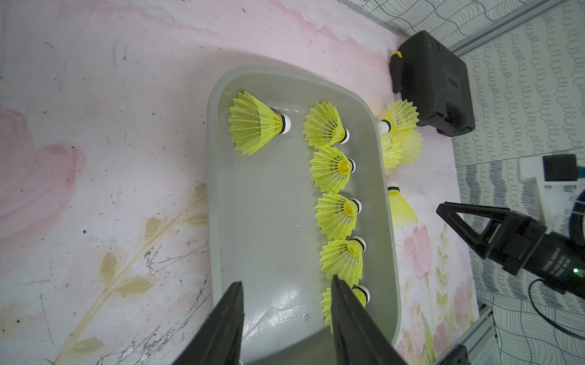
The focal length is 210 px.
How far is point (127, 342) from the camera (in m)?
0.188
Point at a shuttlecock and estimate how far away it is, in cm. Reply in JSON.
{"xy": [257, 123], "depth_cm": 23.4}
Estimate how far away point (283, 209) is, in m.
0.284
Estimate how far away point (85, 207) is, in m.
0.184
